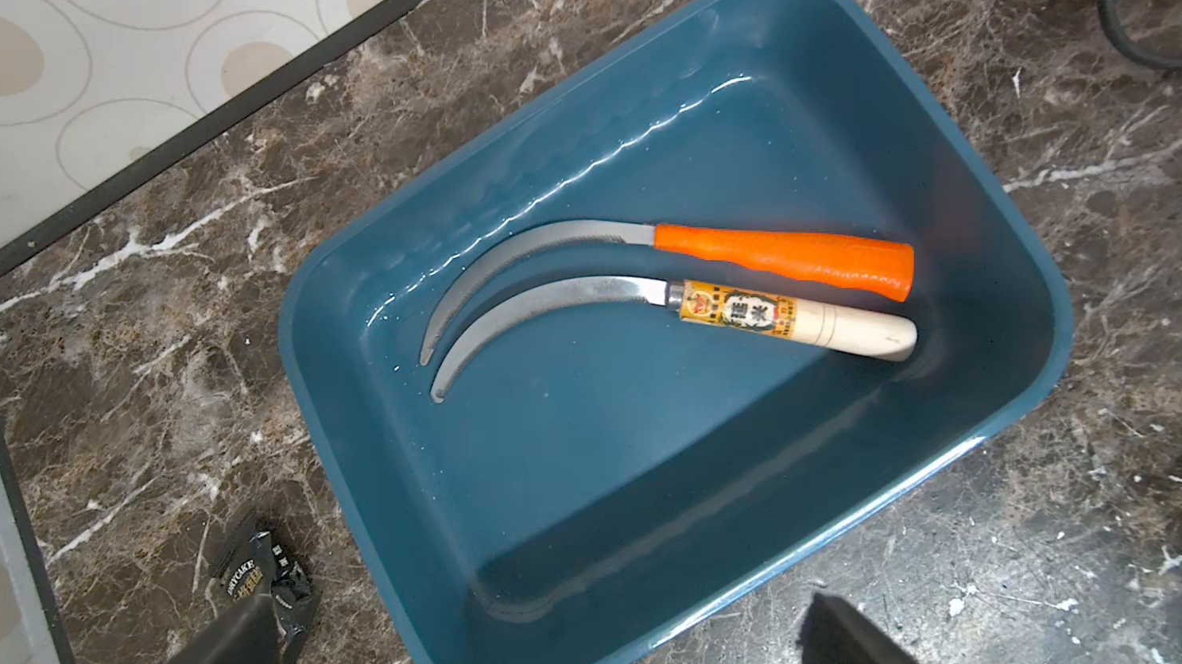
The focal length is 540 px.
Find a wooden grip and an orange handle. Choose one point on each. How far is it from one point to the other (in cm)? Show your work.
Wooden grip: at (837, 327), depth ≈ 29.7 cm
Orange handle: at (815, 257), depth ≈ 30.9 cm
Difference in the image plane ≈ 3.8 cm
Depth difference = 30.9 − 29.7 = 1.2 cm
Straight-line distance = √(difference in the image plane² + depth difference²) = √(3.8² + 1.2²) = 4.0 cm
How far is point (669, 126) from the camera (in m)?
0.342
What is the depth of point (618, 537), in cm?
31.4
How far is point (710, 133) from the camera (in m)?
0.340
